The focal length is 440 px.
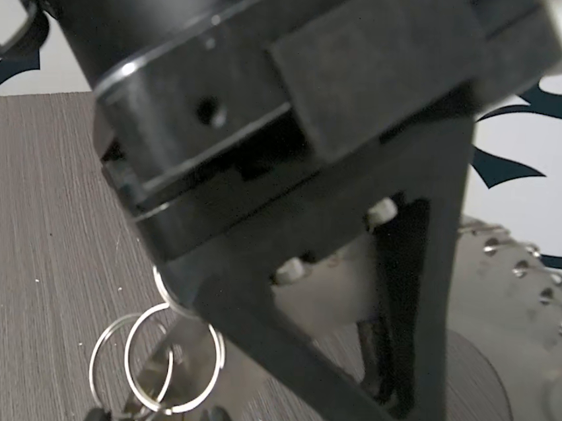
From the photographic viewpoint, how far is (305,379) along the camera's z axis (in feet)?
0.322

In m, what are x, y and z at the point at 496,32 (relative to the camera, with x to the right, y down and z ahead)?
(0.029, -0.024, 0.071)

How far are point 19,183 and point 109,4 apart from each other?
16.30 inches

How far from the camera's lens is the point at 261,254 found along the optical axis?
0.270 ft

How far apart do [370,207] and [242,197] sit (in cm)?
2.6

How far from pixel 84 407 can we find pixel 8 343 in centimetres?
7.7

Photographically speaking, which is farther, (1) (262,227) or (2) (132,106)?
(1) (262,227)

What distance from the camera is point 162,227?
75 millimetres

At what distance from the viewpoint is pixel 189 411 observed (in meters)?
0.103

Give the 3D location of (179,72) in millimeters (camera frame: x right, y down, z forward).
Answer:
(-12, -15, 49)

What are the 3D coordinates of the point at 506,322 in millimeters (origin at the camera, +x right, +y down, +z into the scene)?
(57, 27, 142)

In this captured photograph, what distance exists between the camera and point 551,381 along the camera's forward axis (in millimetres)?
151

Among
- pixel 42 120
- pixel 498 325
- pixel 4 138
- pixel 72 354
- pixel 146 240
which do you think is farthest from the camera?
pixel 42 120

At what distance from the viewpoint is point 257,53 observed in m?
0.053

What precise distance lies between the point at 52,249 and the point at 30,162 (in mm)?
115

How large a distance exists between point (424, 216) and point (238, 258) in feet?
0.136

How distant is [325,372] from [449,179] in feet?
0.144

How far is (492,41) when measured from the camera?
0.071 metres

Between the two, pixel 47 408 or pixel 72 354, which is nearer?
pixel 47 408

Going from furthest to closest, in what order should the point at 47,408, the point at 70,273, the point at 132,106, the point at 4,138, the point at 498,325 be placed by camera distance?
the point at 4,138 > the point at 70,273 > the point at 47,408 > the point at 498,325 > the point at 132,106

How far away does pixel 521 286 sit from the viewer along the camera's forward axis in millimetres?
141

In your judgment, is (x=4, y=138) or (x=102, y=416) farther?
(x=4, y=138)

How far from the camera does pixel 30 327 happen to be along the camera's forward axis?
32.5cm
